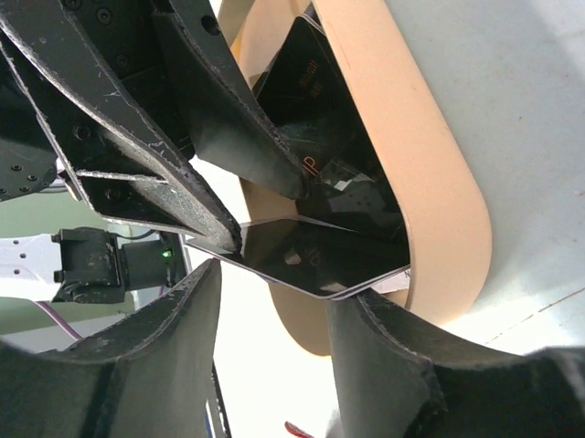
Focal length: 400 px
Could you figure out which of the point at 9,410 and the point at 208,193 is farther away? The point at 208,193 is farther.
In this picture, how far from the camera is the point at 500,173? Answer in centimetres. It's roughly 13.2cm from the lens.
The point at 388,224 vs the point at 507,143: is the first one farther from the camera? yes
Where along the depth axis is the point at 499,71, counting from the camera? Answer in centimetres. Looks like 12.8cm.
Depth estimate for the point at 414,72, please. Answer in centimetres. 14.3cm or so.
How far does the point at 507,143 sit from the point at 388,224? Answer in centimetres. I get 4.7cm.
